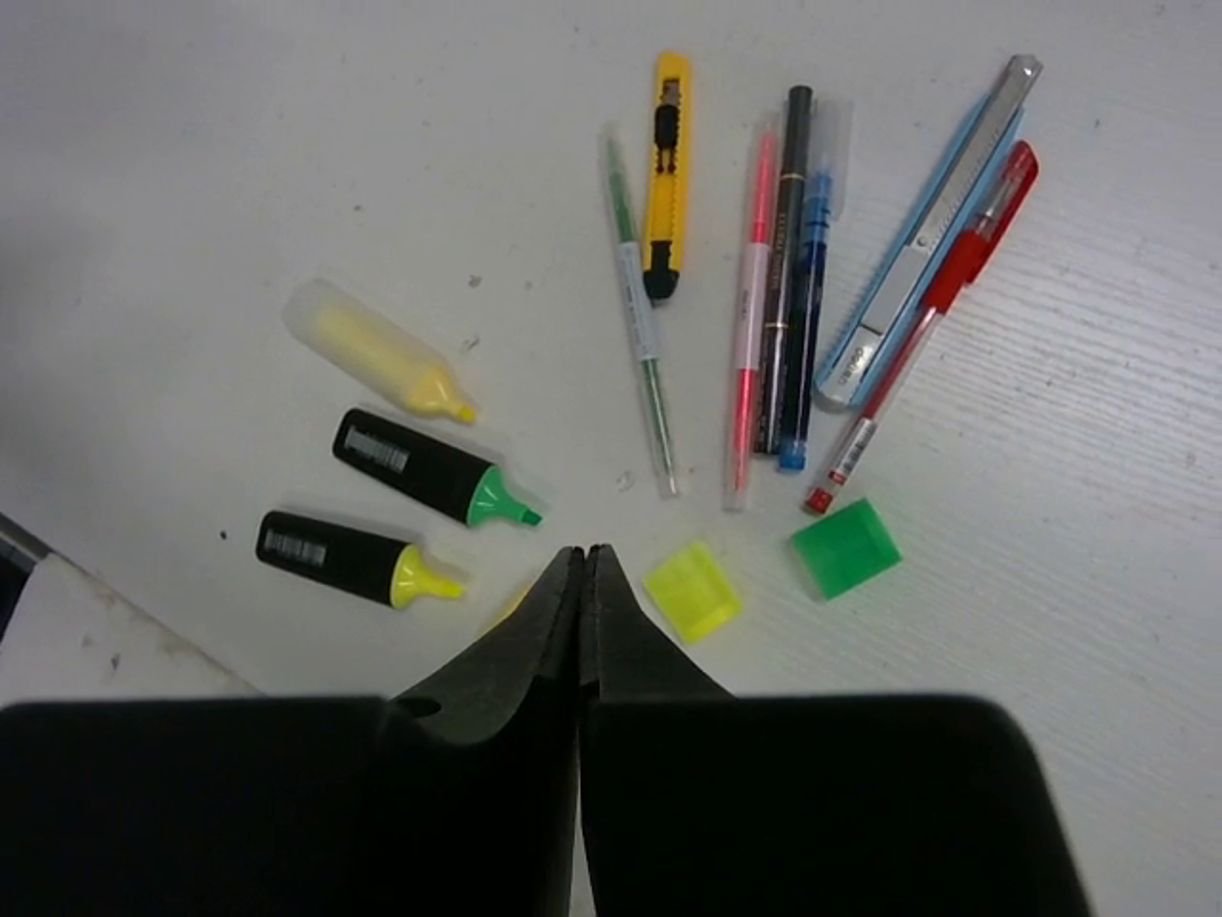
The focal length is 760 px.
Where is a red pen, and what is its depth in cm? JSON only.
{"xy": [974, 247], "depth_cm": 26.4}
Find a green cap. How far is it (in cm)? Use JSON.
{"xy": [846, 549], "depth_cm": 26.7}
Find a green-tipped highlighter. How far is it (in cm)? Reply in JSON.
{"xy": [447, 478], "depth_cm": 30.3}
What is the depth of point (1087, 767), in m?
0.253
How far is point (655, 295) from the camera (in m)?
0.293
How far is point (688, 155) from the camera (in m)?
0.300
